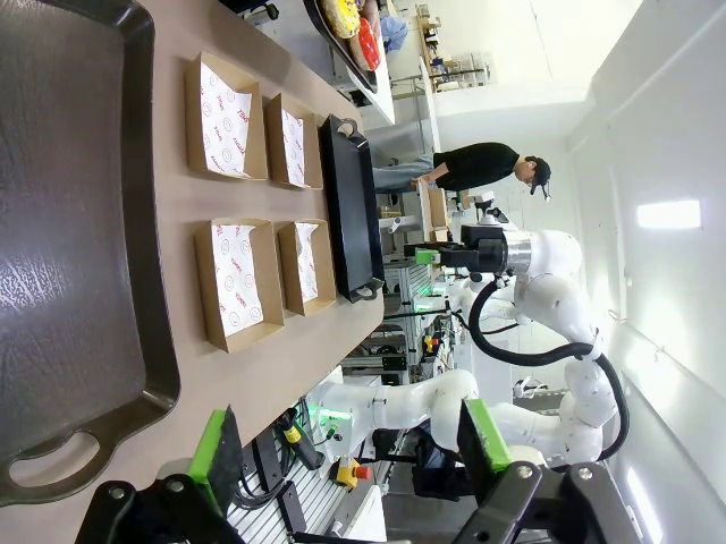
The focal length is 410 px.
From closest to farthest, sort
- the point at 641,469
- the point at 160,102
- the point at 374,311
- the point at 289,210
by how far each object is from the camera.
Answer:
the point at 160,102 → the point at 289,210 → the point at 374,311 → the point at 641,469

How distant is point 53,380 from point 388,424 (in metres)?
0.85

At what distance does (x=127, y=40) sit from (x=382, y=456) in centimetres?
253.2

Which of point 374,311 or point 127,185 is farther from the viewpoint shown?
point 374,311

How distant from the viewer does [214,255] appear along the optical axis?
0.46m

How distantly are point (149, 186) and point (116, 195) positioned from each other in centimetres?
3.1

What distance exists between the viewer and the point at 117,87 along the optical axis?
304 millimetres

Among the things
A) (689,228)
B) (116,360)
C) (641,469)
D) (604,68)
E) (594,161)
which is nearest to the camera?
(116,360)

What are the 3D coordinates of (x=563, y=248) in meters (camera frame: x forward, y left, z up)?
(0.708, -0.379, 0.054)

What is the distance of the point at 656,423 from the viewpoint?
2593mm

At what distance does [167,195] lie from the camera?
380mm

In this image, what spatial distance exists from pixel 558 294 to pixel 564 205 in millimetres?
4235

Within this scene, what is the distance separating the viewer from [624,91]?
2.77 metres

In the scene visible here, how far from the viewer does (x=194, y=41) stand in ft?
1.36

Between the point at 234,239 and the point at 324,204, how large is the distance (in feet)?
1.03

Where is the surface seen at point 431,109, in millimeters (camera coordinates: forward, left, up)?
(3866, -703, 1694)

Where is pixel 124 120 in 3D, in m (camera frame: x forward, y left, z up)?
(0.314, 0.218, 0.144)

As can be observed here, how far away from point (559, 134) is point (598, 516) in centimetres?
496.1

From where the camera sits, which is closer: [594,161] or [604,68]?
[604,68]

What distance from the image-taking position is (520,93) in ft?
12.52

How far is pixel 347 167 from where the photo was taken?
90.8 cm

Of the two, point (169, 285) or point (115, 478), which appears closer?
point (115, 478)

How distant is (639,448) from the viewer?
9.335 ft
